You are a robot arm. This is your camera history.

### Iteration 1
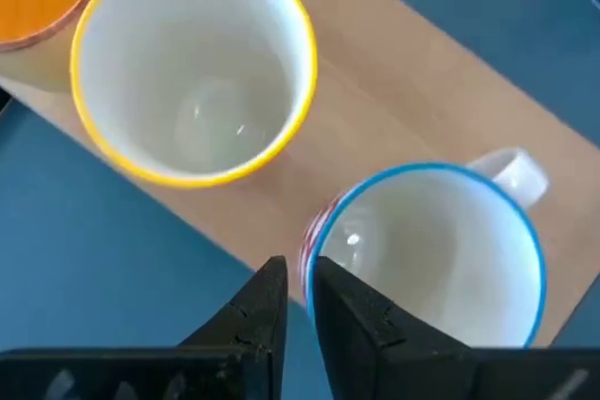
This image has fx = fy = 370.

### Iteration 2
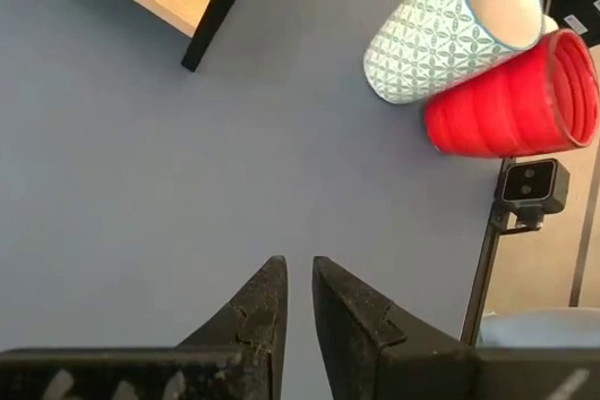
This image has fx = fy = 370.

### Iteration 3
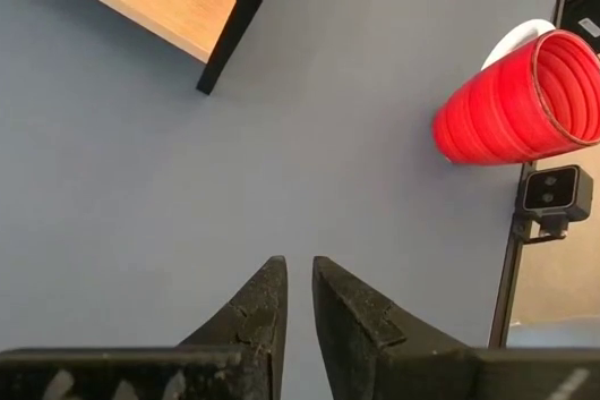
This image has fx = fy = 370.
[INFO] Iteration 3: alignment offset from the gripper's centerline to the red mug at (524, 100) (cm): right 16.4; up 4.0
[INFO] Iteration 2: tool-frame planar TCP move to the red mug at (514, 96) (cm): right 15.9; up 4.2
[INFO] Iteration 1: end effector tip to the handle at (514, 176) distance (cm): 9.8
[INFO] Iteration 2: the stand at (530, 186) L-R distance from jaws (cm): right 23.7
